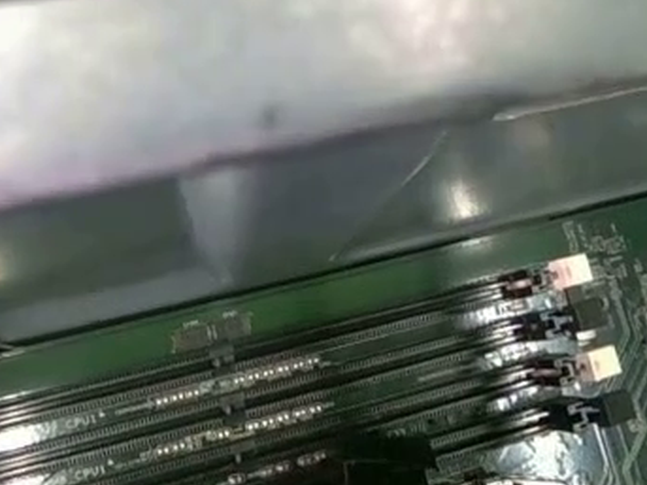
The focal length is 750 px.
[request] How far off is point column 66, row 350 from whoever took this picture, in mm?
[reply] Somewhere near 167 mm.
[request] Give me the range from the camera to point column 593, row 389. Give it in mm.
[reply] About 168 mm.
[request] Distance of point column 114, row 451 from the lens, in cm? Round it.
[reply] The depth is 16 cm.
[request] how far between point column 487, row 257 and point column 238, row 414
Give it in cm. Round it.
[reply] I get 7 cm.
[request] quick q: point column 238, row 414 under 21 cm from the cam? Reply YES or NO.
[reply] YES.
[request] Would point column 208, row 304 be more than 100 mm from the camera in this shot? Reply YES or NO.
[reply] YES.
